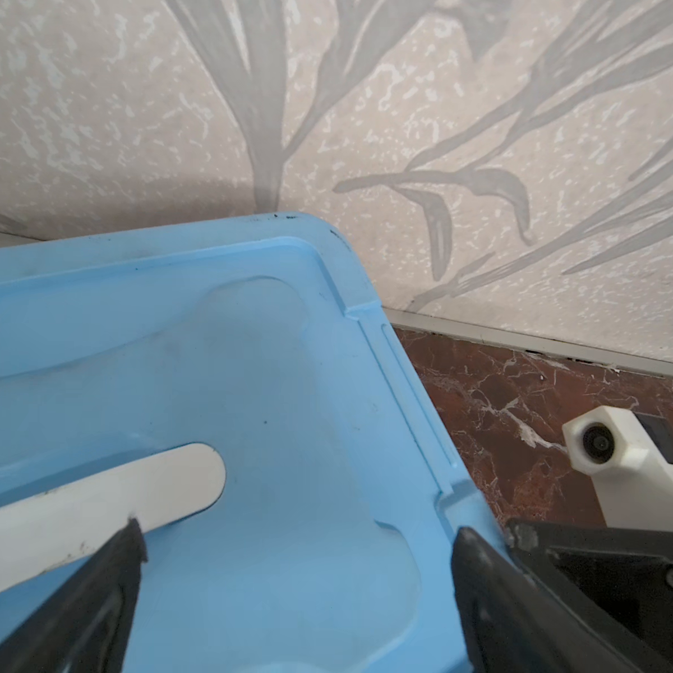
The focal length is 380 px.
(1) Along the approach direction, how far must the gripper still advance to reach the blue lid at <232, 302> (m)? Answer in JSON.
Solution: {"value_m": 0.14}
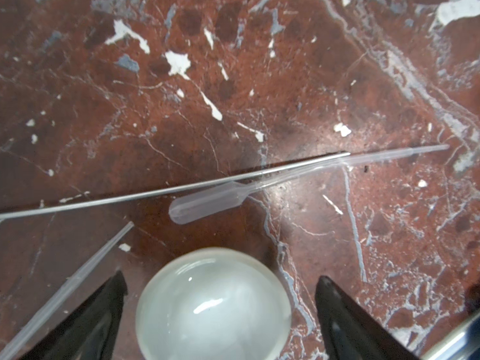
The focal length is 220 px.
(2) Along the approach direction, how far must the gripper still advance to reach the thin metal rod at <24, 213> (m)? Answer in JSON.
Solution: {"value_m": 0.02}
